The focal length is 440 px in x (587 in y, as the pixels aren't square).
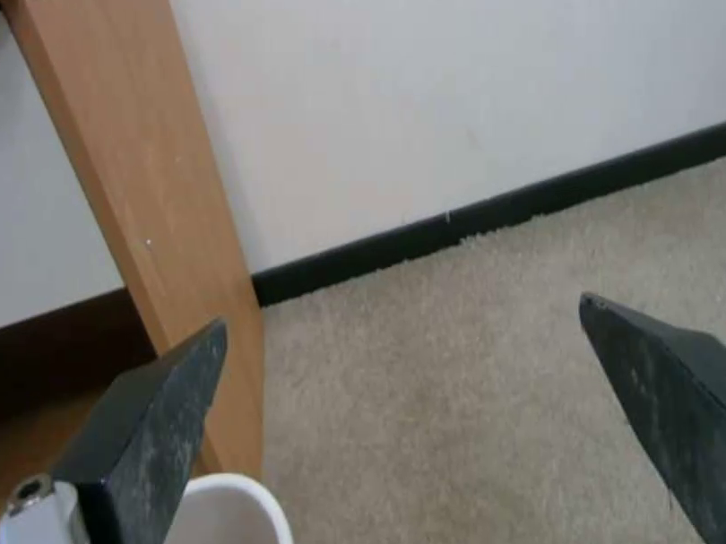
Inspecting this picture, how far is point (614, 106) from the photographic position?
0.79 meters

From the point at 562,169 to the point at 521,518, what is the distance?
0.53m

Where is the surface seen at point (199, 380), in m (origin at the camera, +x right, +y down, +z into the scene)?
(-0.041, 0.021, 0.112)

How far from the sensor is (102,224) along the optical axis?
316 mm

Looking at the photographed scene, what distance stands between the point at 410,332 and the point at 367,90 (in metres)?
0.30

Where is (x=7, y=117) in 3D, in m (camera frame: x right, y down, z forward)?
(-0.224, -0.073, 0.279)

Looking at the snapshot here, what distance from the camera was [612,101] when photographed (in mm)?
784

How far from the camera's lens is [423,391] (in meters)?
0.63

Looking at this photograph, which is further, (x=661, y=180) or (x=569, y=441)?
(x=661, y=180)

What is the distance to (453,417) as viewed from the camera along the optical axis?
593mm

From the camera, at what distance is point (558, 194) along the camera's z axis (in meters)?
0.85

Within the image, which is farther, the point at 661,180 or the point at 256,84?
the point at 661,180

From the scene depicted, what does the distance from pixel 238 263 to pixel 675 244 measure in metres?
0.73

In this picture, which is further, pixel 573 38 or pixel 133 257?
pixel 573 38

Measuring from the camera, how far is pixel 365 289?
809mm

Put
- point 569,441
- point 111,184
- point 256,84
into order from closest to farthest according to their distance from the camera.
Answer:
point 111,184, point 569,441, point 256,84

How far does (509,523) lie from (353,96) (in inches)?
19.52

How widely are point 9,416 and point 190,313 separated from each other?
39.4 centimetres

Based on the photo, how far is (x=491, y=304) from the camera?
0.72 meters

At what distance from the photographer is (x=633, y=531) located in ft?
1.50

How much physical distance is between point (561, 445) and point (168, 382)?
0.55m

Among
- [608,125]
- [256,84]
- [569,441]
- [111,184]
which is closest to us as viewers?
[111,184]

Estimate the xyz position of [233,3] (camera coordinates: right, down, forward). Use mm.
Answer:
(-175, -274, 597)
